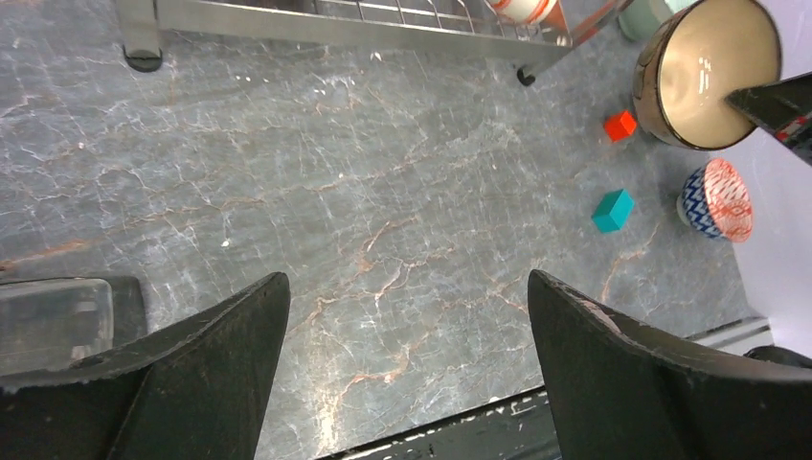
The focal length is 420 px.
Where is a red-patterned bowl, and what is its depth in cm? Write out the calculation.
Position in the image: (714, 208)
Endpoints: (690, 175), (750, 235)
Span in the image = √((750 - 690)² + (235 - 175)²) = 85 px
Real span ≈ 12.0 cm
Depth = focal length × real span / span in the image = 420 × 12.0 / 85 = 59.3 cm
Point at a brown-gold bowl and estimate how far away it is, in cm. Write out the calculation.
Position in the image: (711, 53)
Endpoints: (634, 75), (778, 75)
Span in the image = 778 - 634 = 144 px
Real span ≈ 12.8 cm
Depth = focal length × real span / span in the image = 420 × 12.8 / 144 = 37.3 cm
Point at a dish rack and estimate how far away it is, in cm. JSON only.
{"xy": [371, 23], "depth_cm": 30.6}
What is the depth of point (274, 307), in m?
0.131
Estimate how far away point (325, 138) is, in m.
0.346
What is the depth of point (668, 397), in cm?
6.8
